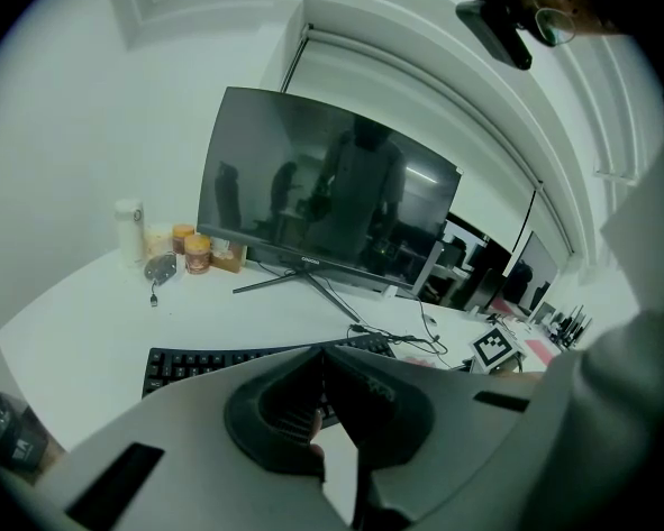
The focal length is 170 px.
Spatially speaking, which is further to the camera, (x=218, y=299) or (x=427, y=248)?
(x=427, y=248)

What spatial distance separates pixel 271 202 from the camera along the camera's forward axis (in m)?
0.35

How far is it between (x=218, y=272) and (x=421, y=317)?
68.1cm

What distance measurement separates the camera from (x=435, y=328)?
1.728ft

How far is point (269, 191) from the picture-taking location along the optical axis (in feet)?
1.12

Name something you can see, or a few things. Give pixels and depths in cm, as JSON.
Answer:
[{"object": "dark monitor", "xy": [324, 204], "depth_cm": 36.7}, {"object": "keyboard", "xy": [206, 367], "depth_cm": 17.5}]

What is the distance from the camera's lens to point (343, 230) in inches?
15.47

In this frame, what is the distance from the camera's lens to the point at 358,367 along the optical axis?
0.08 metres

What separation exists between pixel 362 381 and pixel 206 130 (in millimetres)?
740

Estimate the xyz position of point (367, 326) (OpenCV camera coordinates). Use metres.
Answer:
(0.096, 0.161, 0.432)

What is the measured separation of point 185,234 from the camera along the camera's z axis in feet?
1.22

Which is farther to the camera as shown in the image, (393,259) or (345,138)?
(393,259)

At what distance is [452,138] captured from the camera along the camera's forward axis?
65.0 cm

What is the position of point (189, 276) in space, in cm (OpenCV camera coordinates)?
(-36.4, 2.9, 35.1)

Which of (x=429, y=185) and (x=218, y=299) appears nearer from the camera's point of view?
(x=218, y=299)

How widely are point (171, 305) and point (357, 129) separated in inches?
21.46

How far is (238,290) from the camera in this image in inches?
14.80

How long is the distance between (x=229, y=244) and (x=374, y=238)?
1.277 ft
